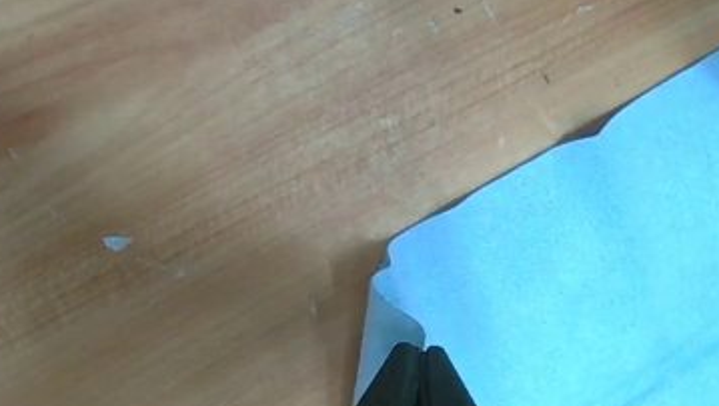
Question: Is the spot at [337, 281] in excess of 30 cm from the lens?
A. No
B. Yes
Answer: A.

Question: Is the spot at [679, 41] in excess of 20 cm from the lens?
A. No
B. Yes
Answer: A.

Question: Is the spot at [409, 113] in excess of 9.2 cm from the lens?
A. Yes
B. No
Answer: A.

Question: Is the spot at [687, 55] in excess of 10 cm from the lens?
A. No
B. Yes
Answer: B.

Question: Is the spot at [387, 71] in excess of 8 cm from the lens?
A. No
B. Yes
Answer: B.

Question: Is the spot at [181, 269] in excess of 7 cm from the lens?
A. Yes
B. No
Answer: A.

